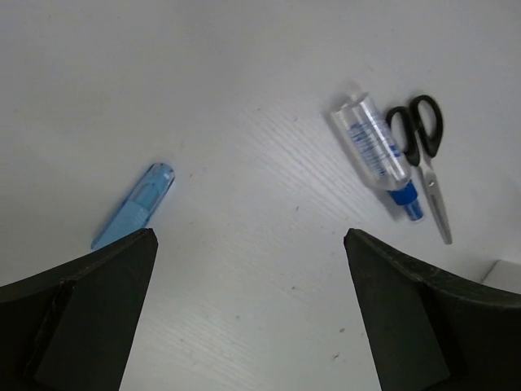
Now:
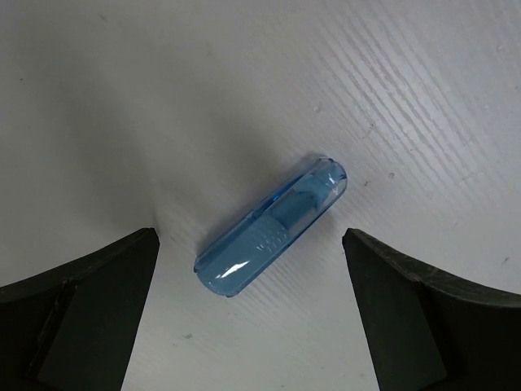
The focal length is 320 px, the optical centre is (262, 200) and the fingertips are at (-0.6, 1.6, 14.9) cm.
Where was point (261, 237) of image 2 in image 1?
[130, 216]
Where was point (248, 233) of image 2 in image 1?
[121, 214]
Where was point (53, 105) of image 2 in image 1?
out of view
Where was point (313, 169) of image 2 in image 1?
[152, 170]
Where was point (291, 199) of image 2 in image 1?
[144, 189]
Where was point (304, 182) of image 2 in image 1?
[148, 178]
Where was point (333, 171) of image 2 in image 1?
[165, 170]
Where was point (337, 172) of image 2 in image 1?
[167, 171]
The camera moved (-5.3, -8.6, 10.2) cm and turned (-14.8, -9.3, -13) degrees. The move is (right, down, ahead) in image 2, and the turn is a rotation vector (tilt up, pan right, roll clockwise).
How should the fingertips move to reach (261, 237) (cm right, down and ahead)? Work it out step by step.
In image 1: (130, 216)
Lens distortion: small
Corrected for the turn = (130, 216) rotated by (14.8, 9.3, 13) degrees = (193, 110)
Parallax in y = 110 - 237 = -127 px
Pixels from centre = 110 - 200 = -90 px
Depth = (focal length * move down - pixels from centre * move ahead) / parallax = (320 * (-8.6) - (-90) * 10.2) / (-127) = (-2752 - (-918)) / (-127) = -1834 / (-127) = 14.4 cm
Right of the camera = (x - centre x) * depth / focal length = (261 - 262) * 14.4 / 320 = 0.0 cm
Down from the camera = (y - centre y) * depth / focal length = (237 - 200) * 14.4 / 320 = 1.7 cm
Offset = (right, down, depth) - fingertips = (0.0, 1.7, 14.4) - (-0.6, 1.6, 14.9) = (0.6, 0.1, -0.5) cm
If I closed now, would that point be between the fingertips? yes
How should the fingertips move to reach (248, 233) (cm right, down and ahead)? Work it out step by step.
In image 1: (121, 214)
Lens distortion: small
Corrected for the turn = (121, 214) rotated by (14.8, 9.3, 13) degrees = (185, 106)
Parallax in y = 106 - 233 = -127 px
Pixels from centre = 106 - 200 = -94 px
Depth = (focal length * move down - pixels from centre * move ahead) / parallax = (320 * (-8.6) - (-94) * 10.2) / (-127) = (-2752 - (-958.8)) / (-127) = -1793.2 / (-127) = 14.1 cm
Right of the camera = (x - centre x) * depth / focal length = (248 - 262) * 14.1 / 320 = -0.6 cm
Down from the camera = (y - centre y) * depth / focal length = (233 - 200) * 14.1 / 320 = 1.5 cm
Offset = (right, down, depth) - fingertips = (-0.6, 1.5, 14.1) - (-0.6, 1.6, 14.9) = (0.0, -0.1, -0.8) cm
If I closed now, would that point be between the fingertips? yes
